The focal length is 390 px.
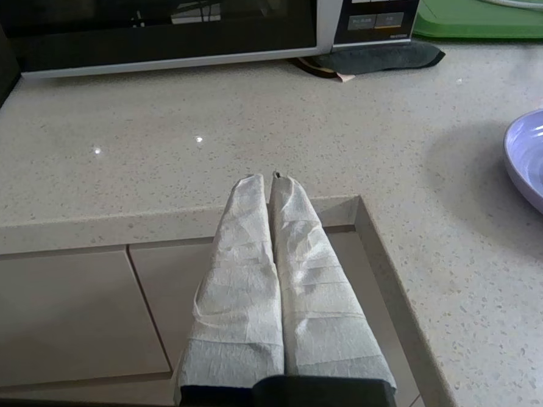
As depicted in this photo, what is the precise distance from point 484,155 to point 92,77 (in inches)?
17.47

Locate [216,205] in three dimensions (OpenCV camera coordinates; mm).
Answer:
(-48, 2, 326)

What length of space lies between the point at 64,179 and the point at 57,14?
19.4 centimetres

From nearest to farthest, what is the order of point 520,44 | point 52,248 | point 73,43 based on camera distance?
point 52,248 → point 73,43 → point 520,44

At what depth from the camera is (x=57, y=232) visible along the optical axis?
30.0 centimetres

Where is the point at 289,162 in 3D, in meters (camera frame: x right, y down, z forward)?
(0.015, -0.038, 0.371)

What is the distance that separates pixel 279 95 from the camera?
462 millimetres

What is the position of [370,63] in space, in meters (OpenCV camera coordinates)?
(0.119, -0.171, 0.495)

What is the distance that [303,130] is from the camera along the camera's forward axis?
1.343 ft

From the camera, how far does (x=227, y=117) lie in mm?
429

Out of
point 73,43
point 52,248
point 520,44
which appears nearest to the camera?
point 52,248

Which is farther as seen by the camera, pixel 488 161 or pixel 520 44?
pixel 520 44

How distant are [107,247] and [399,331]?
23.4cm

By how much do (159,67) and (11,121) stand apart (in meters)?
0.176

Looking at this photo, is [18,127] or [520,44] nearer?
[18,127]

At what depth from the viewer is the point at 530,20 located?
22.28 inches

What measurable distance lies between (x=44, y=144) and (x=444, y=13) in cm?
54.9

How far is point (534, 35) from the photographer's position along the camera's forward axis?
0.560 m

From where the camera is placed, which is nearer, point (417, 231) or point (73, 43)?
point (417, 231)

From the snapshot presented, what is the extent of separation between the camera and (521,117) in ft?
1.226

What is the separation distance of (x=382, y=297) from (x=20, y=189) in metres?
0.325

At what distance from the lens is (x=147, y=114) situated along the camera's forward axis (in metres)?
0.427

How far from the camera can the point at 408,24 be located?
0.477 m
